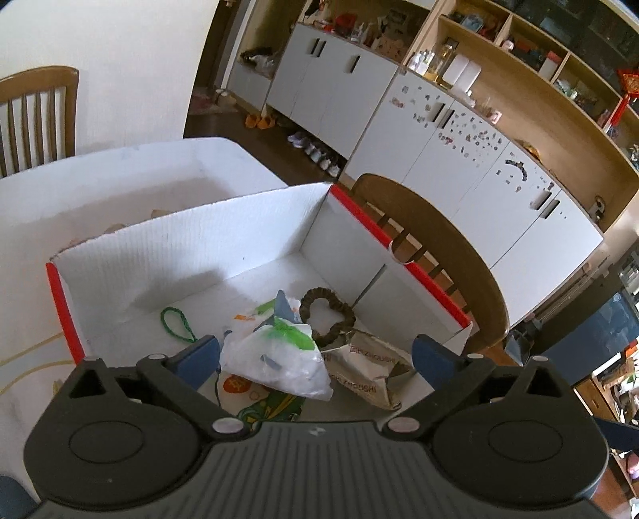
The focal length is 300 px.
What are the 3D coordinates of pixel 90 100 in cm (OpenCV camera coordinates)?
(-80.9, -59.6, 71.7)

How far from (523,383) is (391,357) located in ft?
0.69

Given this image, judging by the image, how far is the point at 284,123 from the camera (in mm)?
2446

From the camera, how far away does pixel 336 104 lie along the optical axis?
194.2 cm

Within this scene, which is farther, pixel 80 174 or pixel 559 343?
pixel 559 343

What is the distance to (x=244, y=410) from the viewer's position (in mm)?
194

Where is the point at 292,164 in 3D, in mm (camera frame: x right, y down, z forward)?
(-182, -763, 2150)

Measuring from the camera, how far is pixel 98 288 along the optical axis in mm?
181

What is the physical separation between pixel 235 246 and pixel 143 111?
1089 mm

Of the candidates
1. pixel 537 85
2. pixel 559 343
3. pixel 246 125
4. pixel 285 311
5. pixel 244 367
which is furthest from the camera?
pixel 246 125

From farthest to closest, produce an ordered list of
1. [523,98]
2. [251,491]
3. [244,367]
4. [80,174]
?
1. [523,98]
2. [80,174]
3. [244,367]
4. [251,491]

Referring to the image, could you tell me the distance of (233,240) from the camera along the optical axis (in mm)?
275

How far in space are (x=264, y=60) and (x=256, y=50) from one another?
1.079ft

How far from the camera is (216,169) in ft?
1.45

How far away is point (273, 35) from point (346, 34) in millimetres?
872

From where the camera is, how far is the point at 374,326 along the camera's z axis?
33.7cm

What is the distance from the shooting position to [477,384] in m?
0.07

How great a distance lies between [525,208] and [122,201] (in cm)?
185.5

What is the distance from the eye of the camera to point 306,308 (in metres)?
0.32

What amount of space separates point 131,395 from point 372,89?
6.897ft

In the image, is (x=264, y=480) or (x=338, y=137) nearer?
(x=264, y=480)

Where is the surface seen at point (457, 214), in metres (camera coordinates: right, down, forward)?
(0.887, -0.324, 1.717)

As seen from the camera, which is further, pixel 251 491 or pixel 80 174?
pixel 80 174
